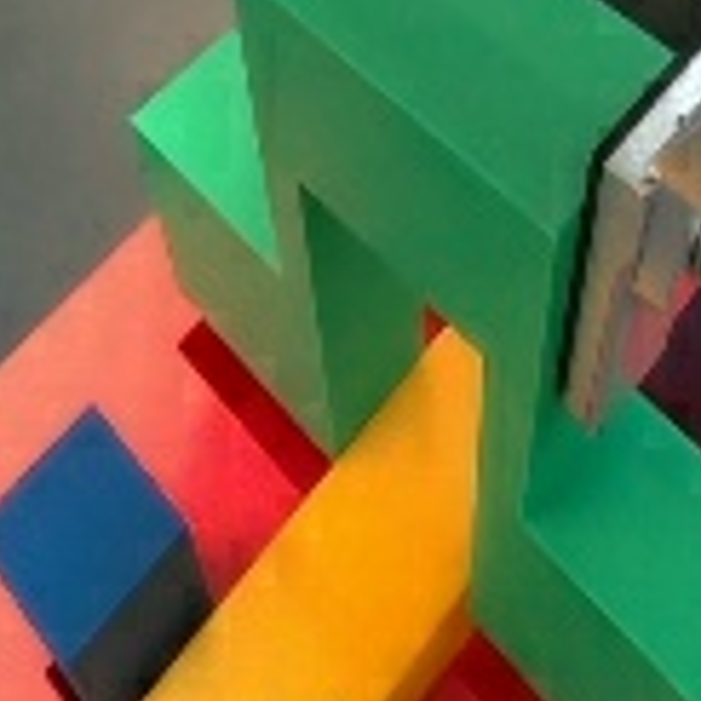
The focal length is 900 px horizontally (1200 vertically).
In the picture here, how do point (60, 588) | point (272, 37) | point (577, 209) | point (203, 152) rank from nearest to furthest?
point (577, 209) → point (272, 37) → point (60, 588) → point (203, 152)

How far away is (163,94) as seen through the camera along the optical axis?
0.208 m

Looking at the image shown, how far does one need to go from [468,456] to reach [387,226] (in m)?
0.076

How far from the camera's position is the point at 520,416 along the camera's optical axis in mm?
137

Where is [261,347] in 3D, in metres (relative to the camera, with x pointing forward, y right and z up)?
(0.215, -0.021, 0.000)

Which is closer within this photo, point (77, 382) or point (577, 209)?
point (577, 209)

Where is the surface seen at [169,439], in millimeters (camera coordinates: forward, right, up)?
(243, -48, -18)

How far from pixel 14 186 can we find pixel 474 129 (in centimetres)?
27.5

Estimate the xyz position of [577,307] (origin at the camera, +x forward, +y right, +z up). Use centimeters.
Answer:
(12.3, 3.2, 0.4)

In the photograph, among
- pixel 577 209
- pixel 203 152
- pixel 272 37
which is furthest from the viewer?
pixel 203 152

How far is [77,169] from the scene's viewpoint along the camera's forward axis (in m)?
0.354

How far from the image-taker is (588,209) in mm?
115

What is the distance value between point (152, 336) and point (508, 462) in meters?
0.139

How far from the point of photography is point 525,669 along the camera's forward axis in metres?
0.184

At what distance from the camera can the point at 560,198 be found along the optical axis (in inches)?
4.42

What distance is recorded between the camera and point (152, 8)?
0.389m

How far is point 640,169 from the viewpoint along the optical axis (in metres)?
0.106

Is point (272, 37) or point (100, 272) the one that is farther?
point (100, 272)

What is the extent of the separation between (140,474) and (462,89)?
9.1 cm

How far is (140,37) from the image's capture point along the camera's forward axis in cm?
38.2

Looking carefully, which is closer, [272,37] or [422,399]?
[272,37]

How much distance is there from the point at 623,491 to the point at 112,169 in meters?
0.252

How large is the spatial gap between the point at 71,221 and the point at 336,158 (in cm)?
22.6
